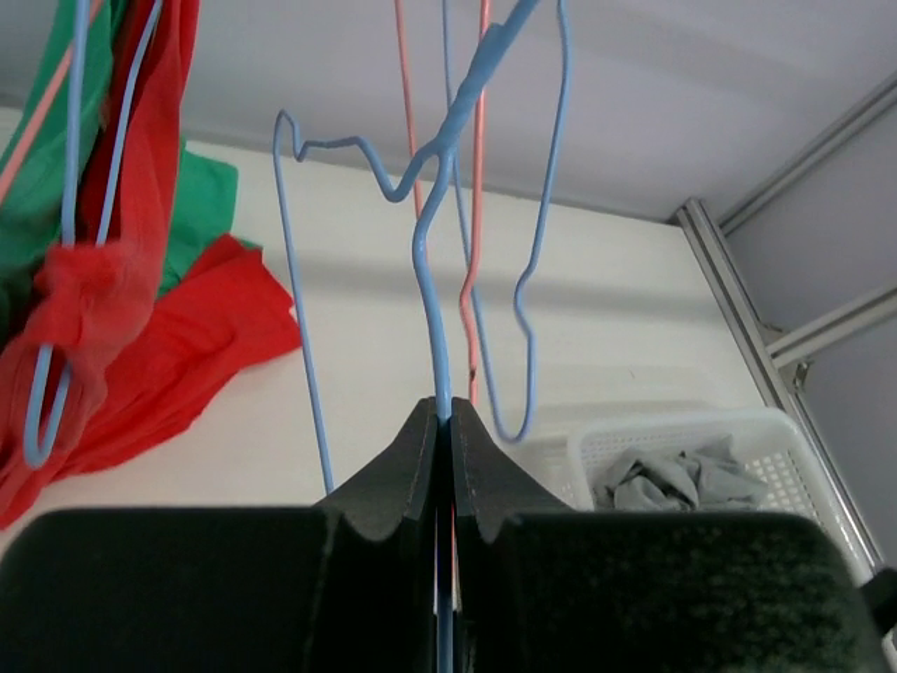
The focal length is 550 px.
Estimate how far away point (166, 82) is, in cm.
32.1
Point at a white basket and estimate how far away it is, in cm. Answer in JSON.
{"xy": [771, 445], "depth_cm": 67.5}
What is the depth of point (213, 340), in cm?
50.2
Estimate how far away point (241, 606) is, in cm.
3.0
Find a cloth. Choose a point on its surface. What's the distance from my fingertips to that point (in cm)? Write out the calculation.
Where the fingertips would meet: pixel (445, 408), depth: about 14.9 cm
Cloth: pixel (705, 480), depth: about 60.5 cm
Forward = object depth - fingertip depth = 60.5 - 14.9 = 45.6 cm
Right of the fingertips: about 28.3 cm
Down from the fingertips: about 13.3 cm
Straight-line distance = sqrt(forward^2 + right^2 + down^2) = sqrt(45.6^2 + 28.3^2 + 13.3^2) = 55.3 cm
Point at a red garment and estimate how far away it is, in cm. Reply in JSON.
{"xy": [226, 321], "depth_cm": 51.5}
